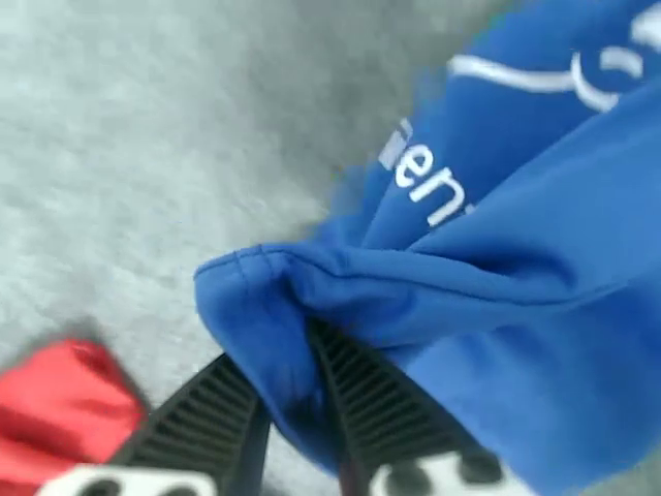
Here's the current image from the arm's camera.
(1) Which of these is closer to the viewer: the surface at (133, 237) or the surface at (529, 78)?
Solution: The surface at (529, 78), by the look of it.
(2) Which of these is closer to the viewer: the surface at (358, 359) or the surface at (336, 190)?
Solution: The surface at (358, 359), by the look of it.
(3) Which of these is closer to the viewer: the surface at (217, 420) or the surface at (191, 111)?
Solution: The surface at (217, 420), by the look of it.
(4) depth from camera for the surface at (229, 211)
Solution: It's about 18.3 centimeters away.
